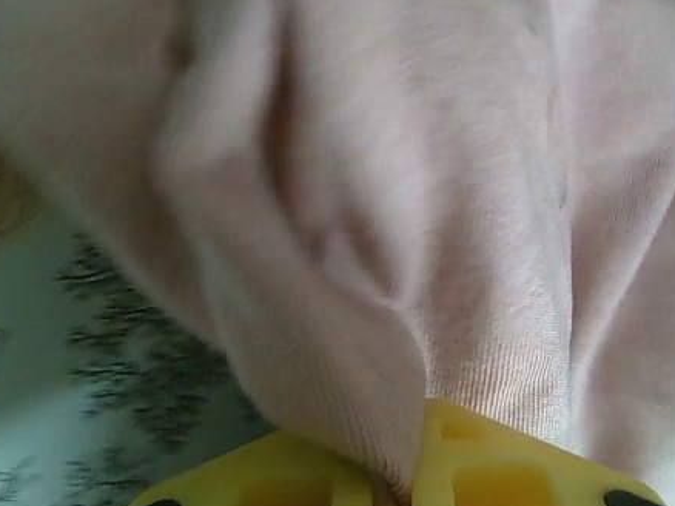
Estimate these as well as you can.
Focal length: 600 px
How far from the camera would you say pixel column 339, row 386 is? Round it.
I'd estimate 3 in.
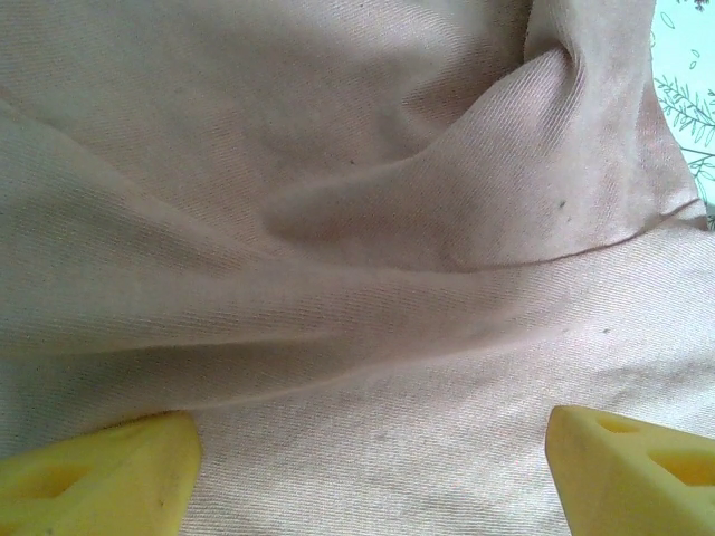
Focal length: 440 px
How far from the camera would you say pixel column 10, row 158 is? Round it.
I'd estimate 3 in.
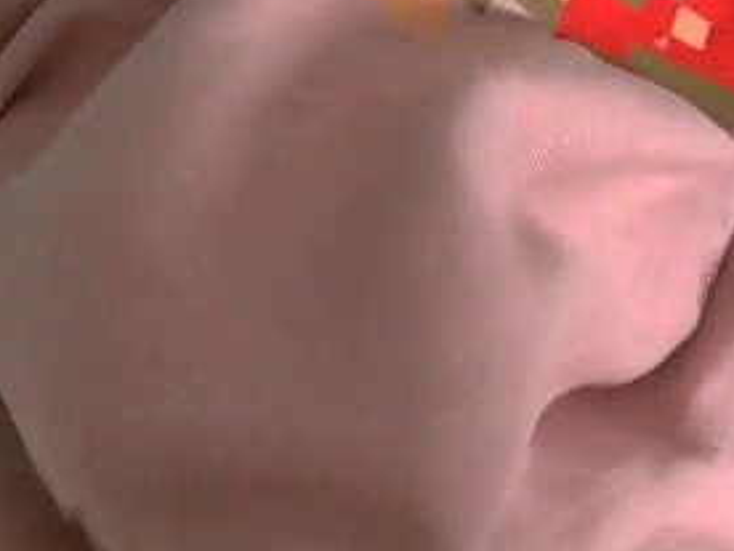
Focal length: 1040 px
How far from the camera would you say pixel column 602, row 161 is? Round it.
I'd estimate 7 in.
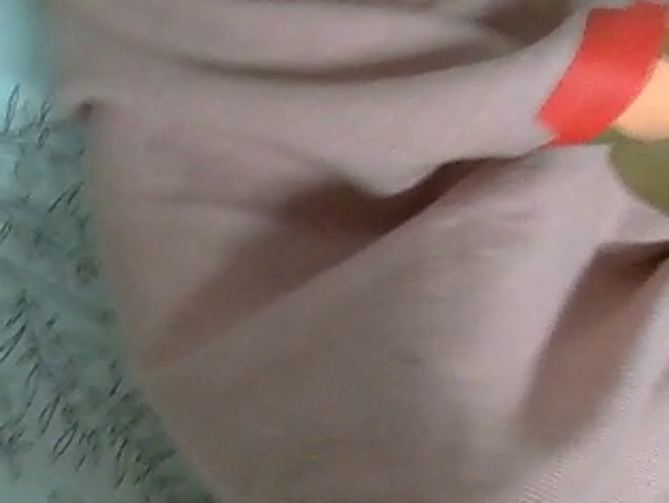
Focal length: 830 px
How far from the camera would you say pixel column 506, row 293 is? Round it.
I'd estimate 6 in.
